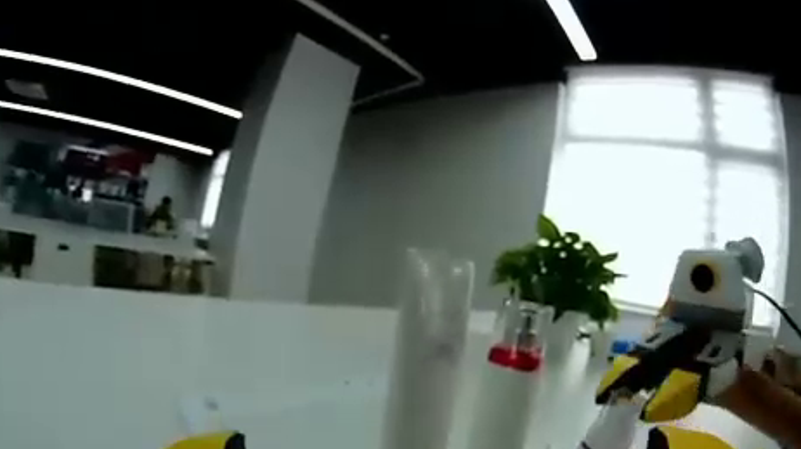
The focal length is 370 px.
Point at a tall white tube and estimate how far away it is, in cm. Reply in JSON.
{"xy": [423, 392], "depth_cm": 16.8}
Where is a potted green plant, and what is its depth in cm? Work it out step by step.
Location: (559, 273)
Opposite edges: (534, 241), (600, 327)
Size in pixels = √((600 − 534)² + (327 − 241)²) = 108 px
Actual size ≈ 30.2 cm
Distance = focal length × actual size ÷ size in pixels = 370 × 30.2 ÷ 108 = 103.5 cm
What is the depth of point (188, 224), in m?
3.877
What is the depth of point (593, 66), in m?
2.253
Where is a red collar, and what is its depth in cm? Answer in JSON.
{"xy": [515, 357], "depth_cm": 25.9}
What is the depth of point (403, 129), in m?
3.254
